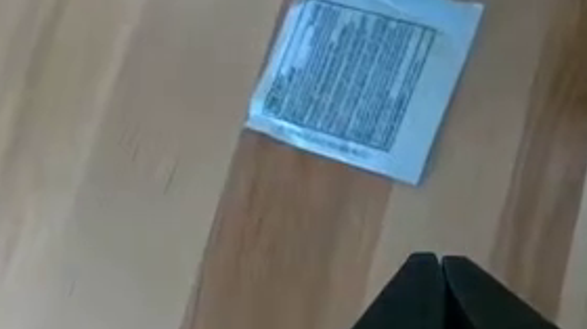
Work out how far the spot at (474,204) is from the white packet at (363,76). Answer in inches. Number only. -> 2
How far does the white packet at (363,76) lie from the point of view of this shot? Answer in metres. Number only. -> 0.17
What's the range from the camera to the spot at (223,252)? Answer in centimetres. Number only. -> 18
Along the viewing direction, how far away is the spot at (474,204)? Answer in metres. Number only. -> 0.16
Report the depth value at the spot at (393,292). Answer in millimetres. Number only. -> 89
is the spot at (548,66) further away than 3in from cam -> yes
